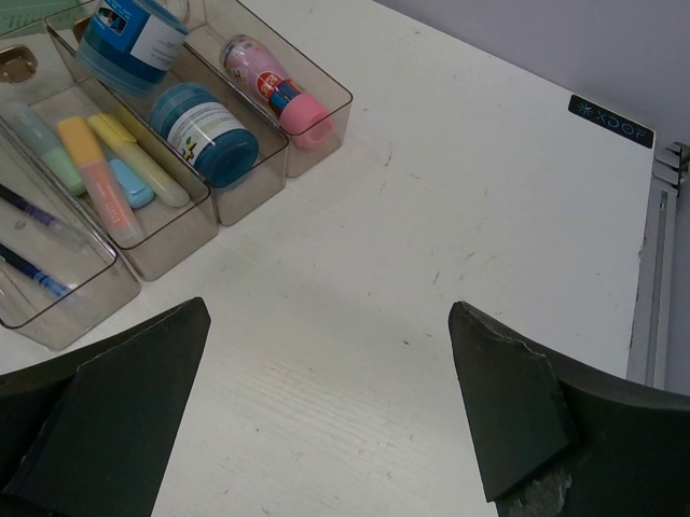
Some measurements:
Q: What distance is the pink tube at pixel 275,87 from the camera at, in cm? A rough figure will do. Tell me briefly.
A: Looks like 40 cm.
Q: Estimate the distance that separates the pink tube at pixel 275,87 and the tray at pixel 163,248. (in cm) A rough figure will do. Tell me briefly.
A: approx 19 cm
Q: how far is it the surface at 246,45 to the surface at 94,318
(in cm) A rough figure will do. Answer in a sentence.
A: My estimate is 28 cm.
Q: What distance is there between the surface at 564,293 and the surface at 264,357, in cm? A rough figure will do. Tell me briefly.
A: Around 28 cm, point to point.
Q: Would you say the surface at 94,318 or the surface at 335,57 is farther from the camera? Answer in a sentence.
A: That would be the surface at 335,57.
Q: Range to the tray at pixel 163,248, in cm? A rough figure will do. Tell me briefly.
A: Around 32 cm.
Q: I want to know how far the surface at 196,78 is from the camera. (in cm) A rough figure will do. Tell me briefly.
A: Approximately 40 cm.
